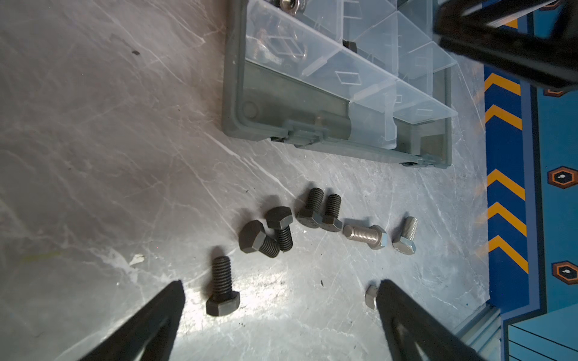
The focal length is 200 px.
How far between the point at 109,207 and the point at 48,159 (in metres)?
0.04

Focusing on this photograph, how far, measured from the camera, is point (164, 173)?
140mm

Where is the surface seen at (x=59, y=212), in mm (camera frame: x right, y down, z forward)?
(-124, 19, 113)

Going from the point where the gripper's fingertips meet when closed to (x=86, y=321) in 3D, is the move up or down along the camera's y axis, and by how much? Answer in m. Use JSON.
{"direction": "down", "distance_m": 0.028}

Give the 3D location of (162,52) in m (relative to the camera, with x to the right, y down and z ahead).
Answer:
(-0.083, -0.081, 0.141)

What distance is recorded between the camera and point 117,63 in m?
0.13

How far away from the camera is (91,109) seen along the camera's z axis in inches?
4.76

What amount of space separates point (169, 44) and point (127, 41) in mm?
25

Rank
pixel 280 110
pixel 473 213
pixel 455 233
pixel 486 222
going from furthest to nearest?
pixel 486 222
pixel 473 213
pixel 455 233
pixel 280 110

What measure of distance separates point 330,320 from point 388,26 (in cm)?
28.6

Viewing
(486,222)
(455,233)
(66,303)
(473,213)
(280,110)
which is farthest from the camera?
(486,222)

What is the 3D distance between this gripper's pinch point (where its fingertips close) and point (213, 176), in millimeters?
96

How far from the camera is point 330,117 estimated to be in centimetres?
22.0

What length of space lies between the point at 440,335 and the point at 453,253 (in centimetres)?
43.9

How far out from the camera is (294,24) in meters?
0.13

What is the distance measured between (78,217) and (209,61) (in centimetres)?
12.9

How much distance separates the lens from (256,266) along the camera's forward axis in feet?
0.57

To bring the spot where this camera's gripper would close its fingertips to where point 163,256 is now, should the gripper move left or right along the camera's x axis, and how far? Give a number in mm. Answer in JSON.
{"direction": "left", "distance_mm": 80}

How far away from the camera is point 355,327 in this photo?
237mm

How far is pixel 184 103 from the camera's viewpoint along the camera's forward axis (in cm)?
14.8

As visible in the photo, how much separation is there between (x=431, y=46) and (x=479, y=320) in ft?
1.85

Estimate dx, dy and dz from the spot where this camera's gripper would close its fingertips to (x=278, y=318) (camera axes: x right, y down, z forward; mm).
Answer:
(-2, 69, 90)

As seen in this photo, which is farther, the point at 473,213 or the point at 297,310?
the point at 473,213

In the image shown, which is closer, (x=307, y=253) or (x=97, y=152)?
(x=97, y=152)

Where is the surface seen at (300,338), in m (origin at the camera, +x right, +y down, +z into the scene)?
(0.018, 0.147, 0.196)

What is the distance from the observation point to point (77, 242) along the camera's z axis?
0.12m

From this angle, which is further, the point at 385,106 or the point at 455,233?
the point at 455,233
